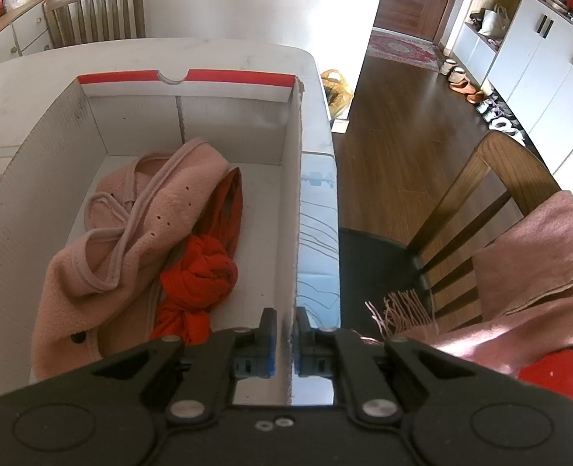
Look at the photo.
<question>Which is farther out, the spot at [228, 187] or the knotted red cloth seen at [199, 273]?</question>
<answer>Ranking the spot at [228, 187] and the knotted red cloth seen at [199, 273] by depth, the farther comes out as the spot at [228, 187].</answer>
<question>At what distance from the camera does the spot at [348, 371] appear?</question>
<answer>The camera is separated from the spot at [348, 371] by 7.2 centimeters.</answer>
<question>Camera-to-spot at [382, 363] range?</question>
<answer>The camera is separated from the spot at [382, 363] by 8.1 centimeters.</answer>
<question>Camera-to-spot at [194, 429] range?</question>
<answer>The depth of the spot at [194, 429] is 5.0 centimeters.</answer>
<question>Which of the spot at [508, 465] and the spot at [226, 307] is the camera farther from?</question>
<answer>Of the pair the spot at [508, 465] and the spot at [226, 307], the one farther out is the spot at [226, 307].</answer>
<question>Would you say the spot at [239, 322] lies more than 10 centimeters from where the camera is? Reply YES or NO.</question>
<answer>YES</answer>
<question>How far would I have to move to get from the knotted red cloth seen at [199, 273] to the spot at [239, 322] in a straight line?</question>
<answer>Taking depth into account, the knotted red cloth seen at [199, 273] and the spot at [239, 322] are 4.9 centimeters apart.</answer>
